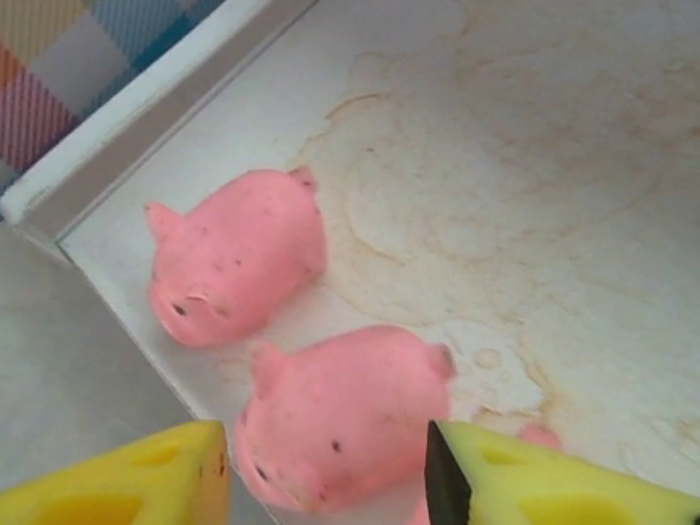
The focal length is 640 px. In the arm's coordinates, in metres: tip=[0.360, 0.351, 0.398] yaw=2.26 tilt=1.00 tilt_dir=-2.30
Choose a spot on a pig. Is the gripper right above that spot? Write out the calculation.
Pig: at (341, 412)
Spot straight below the gripper: (359, 478)
Error right in the image ≈ -0.002 m
Error up in the image ≈ 0.010 m
Image right, in the arm's axes = (cos(yaw), sin(yaw)) = (cos(2.26), sin(2.26)) = (-0.636, 0.772)
Image up, in the arm's axes = (-sin(yaw), cos(yaw)) = (-0.772, -0.636)
Move = error right * image right + error up * image up = -0.002 * (-0.636, 0.772) + 0.010 * (-0.772, -0.636) = (-0.006, -0.008) m
Goal = tip + move = (0.360, 0.351) + (-0.006, -0.008) = (0.354, 0.343) m
Distance to move = sqrt((-0.006)^2 + (-0.008)^2) = 0.010 m
Lined up (within 0.02 m)? 0.010 < 0.02, so yes
